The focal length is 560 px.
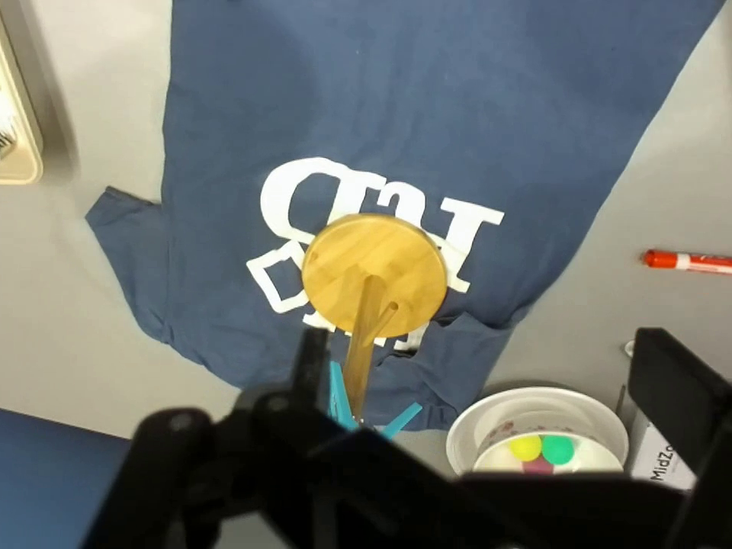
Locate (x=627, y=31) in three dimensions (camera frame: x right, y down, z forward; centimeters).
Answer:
(22.4, -20.9, 47.9)

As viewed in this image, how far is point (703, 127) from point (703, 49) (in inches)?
2.75

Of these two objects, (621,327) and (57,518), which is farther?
(57,518)

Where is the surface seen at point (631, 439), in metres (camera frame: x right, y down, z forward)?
(0.339, 0.211, 0.712)

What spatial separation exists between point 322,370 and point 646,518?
0.07m

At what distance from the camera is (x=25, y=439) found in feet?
3.39

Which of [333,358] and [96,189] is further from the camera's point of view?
[333,358]

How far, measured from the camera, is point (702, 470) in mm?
89

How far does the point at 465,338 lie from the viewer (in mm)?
651

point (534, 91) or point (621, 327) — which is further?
point (621, 327)

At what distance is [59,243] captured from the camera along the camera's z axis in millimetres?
678

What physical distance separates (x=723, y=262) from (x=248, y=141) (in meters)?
0.50

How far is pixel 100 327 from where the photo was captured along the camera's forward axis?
2.455ft

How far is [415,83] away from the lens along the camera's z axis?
51.9cm

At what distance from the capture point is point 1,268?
0.71m

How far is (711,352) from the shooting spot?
64.3cm

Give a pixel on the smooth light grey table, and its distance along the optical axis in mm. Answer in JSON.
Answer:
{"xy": [70, 305], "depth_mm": 732}

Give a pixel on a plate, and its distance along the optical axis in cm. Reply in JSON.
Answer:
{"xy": [539, 399], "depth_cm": 69.1}

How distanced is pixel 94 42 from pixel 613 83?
0.49 metres

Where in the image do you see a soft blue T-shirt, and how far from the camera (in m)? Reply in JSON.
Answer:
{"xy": [367, 114], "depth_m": 0.540}
